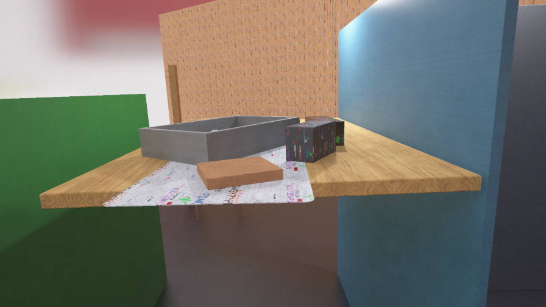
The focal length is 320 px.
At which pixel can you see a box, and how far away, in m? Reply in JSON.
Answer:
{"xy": [237, 172], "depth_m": 0.559}

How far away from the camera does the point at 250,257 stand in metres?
2.123

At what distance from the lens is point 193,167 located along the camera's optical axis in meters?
0.699

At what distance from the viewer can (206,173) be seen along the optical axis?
56.3 centimetres

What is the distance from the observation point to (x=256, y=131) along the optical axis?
81.3cm

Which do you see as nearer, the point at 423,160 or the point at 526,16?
the point at 423,160

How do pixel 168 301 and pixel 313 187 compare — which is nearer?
pixel 313 187

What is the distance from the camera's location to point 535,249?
5.370ft

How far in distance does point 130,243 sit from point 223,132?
38.83 inches

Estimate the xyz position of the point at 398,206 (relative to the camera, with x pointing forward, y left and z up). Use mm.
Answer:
(943, -375, -159)

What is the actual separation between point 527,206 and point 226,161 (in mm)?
1682

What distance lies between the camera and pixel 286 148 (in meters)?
0.721

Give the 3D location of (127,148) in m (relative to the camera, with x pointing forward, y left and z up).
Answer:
(1.432, 0.658, 0.021)

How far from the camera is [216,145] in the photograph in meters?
0.702

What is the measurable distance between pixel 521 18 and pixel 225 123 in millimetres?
1406

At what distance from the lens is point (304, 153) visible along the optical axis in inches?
27.54

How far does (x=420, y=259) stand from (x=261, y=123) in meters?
0.542

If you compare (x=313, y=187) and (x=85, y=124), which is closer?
(x=313, y=187)
